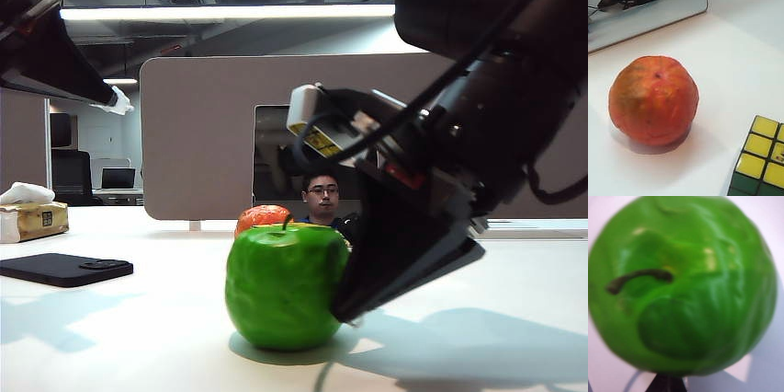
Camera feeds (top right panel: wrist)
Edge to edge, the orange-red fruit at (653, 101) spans seven centimetres.
